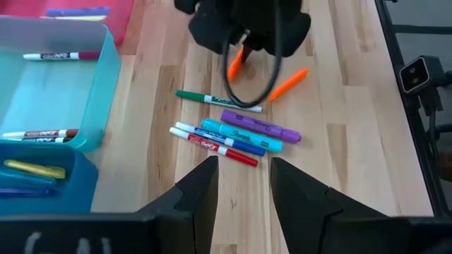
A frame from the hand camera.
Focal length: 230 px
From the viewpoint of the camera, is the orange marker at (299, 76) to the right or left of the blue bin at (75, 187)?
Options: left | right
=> right
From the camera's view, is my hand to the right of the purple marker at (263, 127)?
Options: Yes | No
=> No
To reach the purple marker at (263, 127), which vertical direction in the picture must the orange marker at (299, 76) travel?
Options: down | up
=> down
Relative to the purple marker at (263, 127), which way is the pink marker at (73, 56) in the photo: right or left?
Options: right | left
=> left
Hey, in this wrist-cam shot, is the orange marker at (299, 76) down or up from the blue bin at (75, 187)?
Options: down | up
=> up
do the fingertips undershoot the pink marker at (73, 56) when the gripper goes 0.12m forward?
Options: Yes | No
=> Yes
